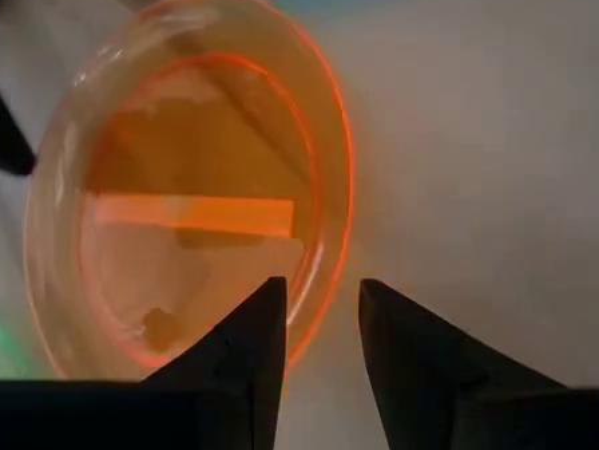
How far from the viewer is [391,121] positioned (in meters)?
0.13

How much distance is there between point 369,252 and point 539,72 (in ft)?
0.22

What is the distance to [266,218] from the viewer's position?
0.483 ft

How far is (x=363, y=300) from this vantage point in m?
0.10

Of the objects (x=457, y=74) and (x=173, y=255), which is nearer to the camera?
(x=457, y=74)

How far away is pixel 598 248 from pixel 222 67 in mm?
134

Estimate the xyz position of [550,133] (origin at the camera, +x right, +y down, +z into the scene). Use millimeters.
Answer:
(64, -23, 111)

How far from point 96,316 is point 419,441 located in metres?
0.15

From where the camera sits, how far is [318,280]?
137mm

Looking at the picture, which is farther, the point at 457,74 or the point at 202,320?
the point at 202,320

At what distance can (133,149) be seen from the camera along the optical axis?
7.11 inches

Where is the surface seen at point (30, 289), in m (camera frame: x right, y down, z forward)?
(-0.133, 0.032, 0.209)

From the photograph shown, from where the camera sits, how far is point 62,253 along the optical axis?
195 millimetres

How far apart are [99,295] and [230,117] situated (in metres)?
0.09

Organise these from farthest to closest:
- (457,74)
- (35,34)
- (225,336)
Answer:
(35,34), (457,74), (225,336)

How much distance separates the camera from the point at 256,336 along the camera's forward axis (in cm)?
7.2

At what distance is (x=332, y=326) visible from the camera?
0.436 feet

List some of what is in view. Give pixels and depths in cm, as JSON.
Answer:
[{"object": "orange plate", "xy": [195, 194], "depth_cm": 16.2}]
